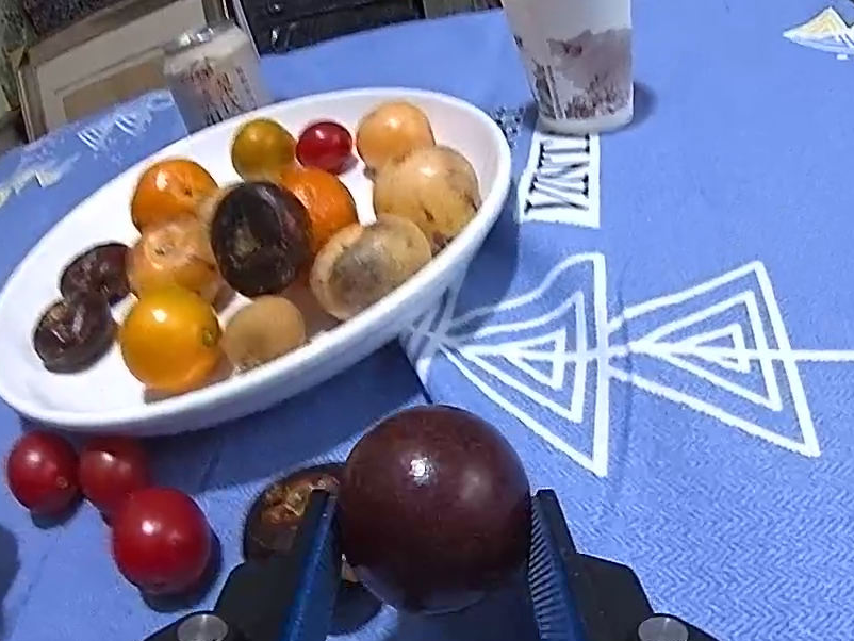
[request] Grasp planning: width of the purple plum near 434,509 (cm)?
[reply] 3.5 centimetres.
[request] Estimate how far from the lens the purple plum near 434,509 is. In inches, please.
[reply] 4.3 inches.
